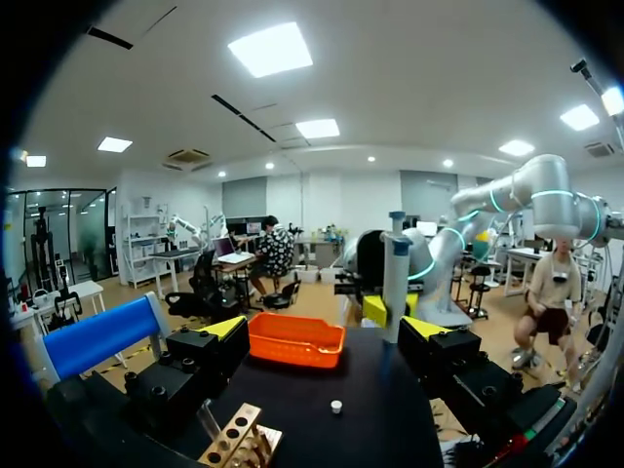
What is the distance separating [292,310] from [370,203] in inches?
140.57

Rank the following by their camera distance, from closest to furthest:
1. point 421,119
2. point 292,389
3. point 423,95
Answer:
1. point 292,389
2. point 423,95
3. point 421,119

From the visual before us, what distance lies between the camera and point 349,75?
1560mm

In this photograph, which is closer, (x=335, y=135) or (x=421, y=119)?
(x=421, y=119)

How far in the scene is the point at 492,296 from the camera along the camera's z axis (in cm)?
247.6

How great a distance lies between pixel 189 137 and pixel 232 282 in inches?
95.32

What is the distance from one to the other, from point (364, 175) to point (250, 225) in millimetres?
3488

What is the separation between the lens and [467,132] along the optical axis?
2363mm

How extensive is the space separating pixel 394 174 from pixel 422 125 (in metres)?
2.496

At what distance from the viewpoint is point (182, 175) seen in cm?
415.3

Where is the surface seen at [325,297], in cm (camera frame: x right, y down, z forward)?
(4.9, 82.7, 310.9)

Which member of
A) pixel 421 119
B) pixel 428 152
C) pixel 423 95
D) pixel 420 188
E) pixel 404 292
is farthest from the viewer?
pixel 420 188

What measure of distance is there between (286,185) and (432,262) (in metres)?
5.487

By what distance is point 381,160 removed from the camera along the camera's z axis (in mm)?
4290

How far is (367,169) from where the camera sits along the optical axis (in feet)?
16.671

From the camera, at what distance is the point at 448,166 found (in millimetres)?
4115

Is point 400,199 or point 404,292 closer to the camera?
point 404,292

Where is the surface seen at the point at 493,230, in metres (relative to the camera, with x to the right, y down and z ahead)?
(3.404, -0.266, 3.056)

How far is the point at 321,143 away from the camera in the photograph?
142.73 inches

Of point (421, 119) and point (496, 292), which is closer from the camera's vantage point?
point (421, 119)

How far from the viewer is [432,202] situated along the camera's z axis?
4903 millimetres

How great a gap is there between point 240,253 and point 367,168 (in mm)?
3951

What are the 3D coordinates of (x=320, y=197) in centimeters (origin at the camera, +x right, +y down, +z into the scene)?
(-4.4, -120.5, 527.2)
